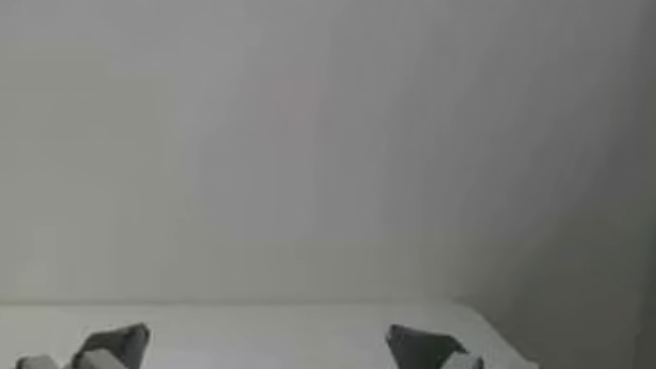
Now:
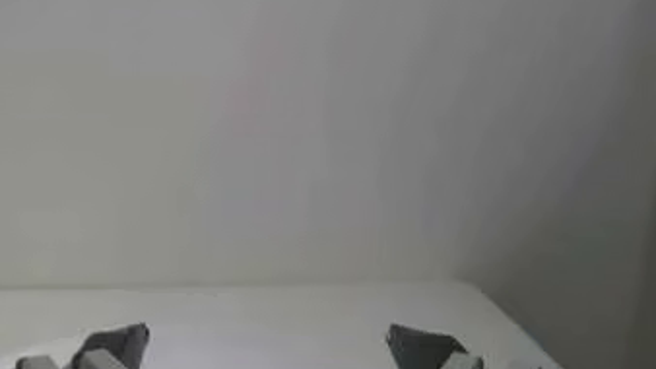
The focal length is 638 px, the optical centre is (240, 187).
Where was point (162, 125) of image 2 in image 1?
[158, 140]
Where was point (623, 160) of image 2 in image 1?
[627, 183]
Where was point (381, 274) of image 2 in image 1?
[379, 295]
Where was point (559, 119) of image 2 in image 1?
[563, 141]
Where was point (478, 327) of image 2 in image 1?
[477, 353]
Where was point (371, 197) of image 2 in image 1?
[370, 216]
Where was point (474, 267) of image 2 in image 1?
[474, 289]
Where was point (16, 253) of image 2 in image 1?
[9, 267]
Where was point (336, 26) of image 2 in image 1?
[337, 43]
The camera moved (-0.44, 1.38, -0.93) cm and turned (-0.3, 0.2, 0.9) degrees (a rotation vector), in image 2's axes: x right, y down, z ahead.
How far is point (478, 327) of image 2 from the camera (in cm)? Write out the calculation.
In image 1: (477, 353)
Lens distortion: small
Corrected for the turn = (477, 353) rotated by (0.3, -0.2, -0.9) degrees = (477, 346)
Shift in y = 346 - 327 = 19 px
Pixels from centre = 346 - 187 = 159 px
Depth = (focal length · move down - pixels from centre · move ahead) / shift = (638 · 1.38 - 159 · (-0.93)) / 19 = (880.44 - (-147.87)) / 19 = 1028.31 / 19 = 54.1 cm
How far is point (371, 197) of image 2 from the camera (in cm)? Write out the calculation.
In image 1: (370, 216)
Lens distortion: small
Corrected for the turn = (370, 216) rotated by (0.3, -0.2, -0.9) degrees = (368, 211)
Shift in y = 211 - 197 = 14 px
Pixels from centre = 211 - 187 = 24 px
Depth = (focal length · move down - pixels from centre · move ahead) / shift = (638 · 1.38 - 24 · (-0.93)) / 14 = (880.44 - (-22.32)) / 14 = 902.76 / 14 = 64.5 cm
